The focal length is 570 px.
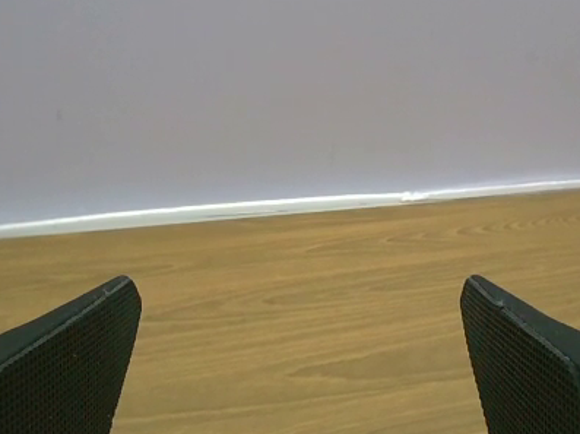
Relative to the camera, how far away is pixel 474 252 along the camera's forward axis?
0.66 m

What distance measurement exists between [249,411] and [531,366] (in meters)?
0.41

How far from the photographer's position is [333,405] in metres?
0.49

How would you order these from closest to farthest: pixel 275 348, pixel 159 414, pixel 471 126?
pixel 159 414 < pixel 275 348 < pixel 471 126

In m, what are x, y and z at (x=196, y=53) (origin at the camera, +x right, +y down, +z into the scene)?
(-0.096, -0.169, 0.598)

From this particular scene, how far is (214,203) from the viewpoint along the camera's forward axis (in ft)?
2.34

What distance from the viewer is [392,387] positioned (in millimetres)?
507

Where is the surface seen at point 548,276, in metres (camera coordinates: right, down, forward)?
(0.294, 0.068, 0.634)

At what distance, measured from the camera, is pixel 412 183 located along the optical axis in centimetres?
75.8

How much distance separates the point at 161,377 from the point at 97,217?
0.26m

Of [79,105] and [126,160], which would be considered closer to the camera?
[79,105]

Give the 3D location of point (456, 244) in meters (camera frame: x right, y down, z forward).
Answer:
(0.199, 0.033, 0.672)

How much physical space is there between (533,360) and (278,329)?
469mm

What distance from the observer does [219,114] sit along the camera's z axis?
2.116 feet

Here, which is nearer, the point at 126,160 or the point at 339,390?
the point at 339,390

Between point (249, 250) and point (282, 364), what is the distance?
0.16 meters

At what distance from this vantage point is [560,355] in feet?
0.29

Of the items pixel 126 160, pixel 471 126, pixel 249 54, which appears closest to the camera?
pixel 249 54

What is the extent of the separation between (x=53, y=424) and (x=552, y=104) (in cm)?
75.0

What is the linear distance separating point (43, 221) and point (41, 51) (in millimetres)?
203

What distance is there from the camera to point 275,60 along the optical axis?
0.62m

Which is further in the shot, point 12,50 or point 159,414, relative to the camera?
point 12,50

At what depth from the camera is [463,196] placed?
0.76m
